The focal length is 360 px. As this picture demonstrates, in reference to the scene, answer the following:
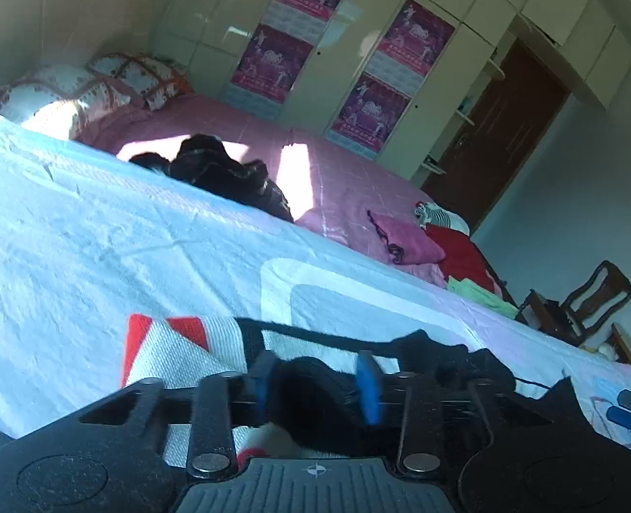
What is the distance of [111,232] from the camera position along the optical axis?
251mm

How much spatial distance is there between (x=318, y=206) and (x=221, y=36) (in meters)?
1.627

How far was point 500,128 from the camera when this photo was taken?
2818 mm

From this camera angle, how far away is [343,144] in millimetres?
2439

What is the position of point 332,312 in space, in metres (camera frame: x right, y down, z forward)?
(0.014, 0.047, 0.303)

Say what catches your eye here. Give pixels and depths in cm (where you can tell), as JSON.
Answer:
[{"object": "pink bed", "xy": [230, 123], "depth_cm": 156.5}, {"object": "green cloth", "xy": [485, 298]}, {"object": "red cloth", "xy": [461, 253], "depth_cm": 132.8}, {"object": "pale blue sheet", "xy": [77, 238], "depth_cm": 22.7}, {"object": "garment", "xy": [317, 402]}, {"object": "pink folded cloth", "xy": [408, 241], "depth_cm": 116.2}]

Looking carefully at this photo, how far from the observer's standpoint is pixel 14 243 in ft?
0.619

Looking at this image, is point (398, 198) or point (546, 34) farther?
point (546, 34)

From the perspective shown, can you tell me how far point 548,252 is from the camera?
8.562ft

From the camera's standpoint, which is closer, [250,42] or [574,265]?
[250,42]

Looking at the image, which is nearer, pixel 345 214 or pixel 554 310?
pixel 345 214

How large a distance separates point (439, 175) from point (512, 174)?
0.824m

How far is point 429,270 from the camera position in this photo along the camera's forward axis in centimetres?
113.3

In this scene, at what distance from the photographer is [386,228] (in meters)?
1.160

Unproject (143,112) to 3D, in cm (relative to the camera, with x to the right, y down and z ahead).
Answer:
(-62.6, -53.3, 114.1)

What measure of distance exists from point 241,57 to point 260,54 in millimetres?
128

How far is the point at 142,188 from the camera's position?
0.313 metres

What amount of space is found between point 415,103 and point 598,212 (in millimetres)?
1698
